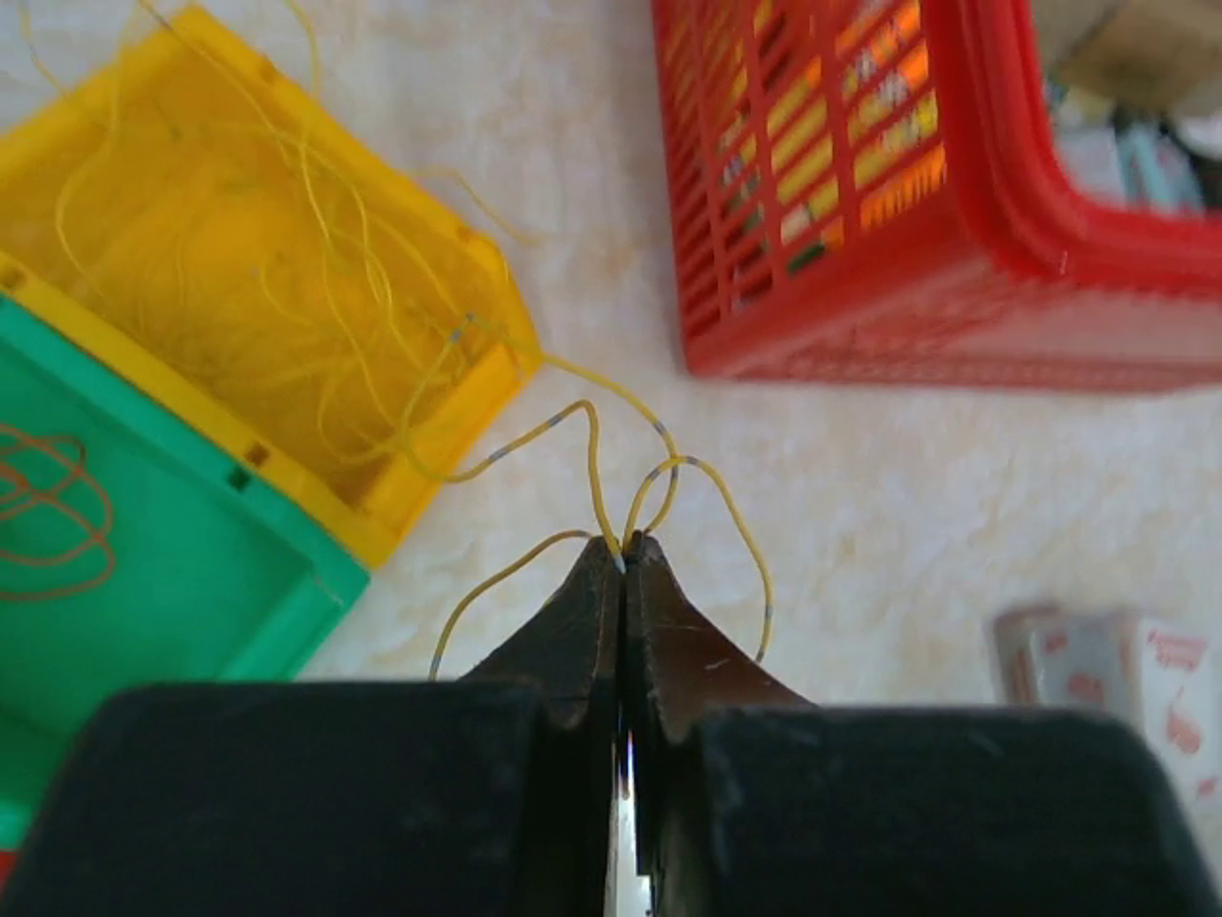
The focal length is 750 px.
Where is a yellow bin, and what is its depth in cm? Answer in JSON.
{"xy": [201, 230], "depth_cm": 31.9}
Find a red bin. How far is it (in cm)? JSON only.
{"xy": [881, 220], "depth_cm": 23.1}
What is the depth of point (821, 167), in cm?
26.3
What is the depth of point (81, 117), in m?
0.242
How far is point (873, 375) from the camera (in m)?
0.405
